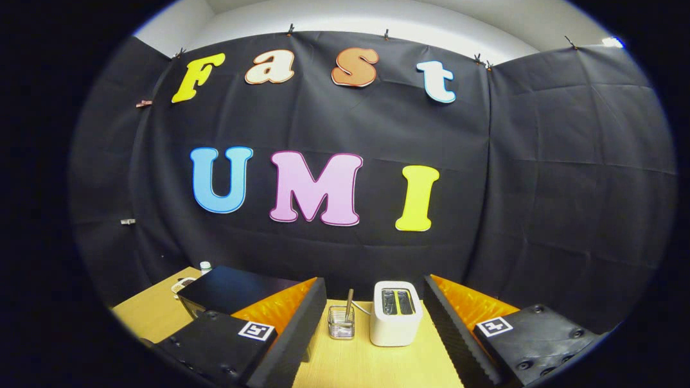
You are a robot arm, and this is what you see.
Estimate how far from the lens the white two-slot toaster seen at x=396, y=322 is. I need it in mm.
about 413 millimetres
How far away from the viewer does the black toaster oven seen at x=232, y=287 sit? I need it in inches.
about 19 inches
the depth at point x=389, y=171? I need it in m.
about 0.83 metres
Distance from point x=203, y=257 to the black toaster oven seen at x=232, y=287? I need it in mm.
about 552 millimetres
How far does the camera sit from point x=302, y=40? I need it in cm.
about 75 centimetres
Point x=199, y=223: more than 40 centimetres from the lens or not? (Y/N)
Y
